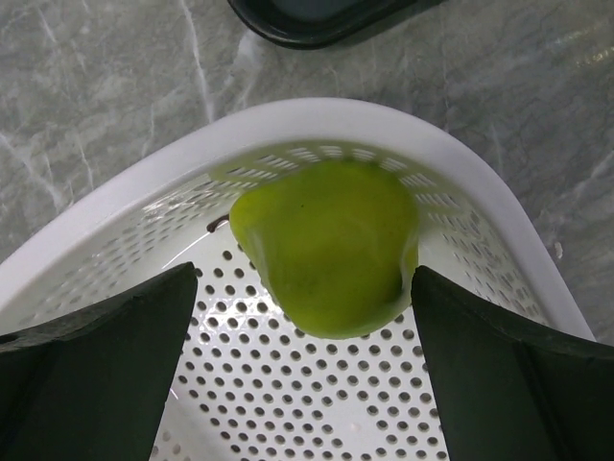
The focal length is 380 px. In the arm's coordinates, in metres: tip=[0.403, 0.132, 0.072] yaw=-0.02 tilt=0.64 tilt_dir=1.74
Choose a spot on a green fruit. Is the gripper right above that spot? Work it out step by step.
Green fruit: pixel (327, 232)
Spot straight below the gripper: (300, 275)
Offset right in the picture ≈ 0.012 m
Offset up in the picture ≈ 0.020 m
Picture right, in the arm's axes = (cos(yaw), sin(yaw)) = (cos(-0.02), sin(-0.02)) = (1.000, -0.020)
Picture up, in the arm's axes = (-sin(yaw), cos(yaw)) = (0.020, 1.000)
Move = offset right × picture right + offset up × picture up = 0.012 × (1.000, -0.020) + 0.020 × (0.020, 1.000) = (0.012, 0.020) m
Goal = tip + move = (0.403, 0.132) + (0.012, 0.020) = (0.415, 0.152) m
Distance to move = √(0.012² + 0.020²) = 0.023 m
Lined up (within 0.02 m)? 0.023 ≥ 0.02, so no
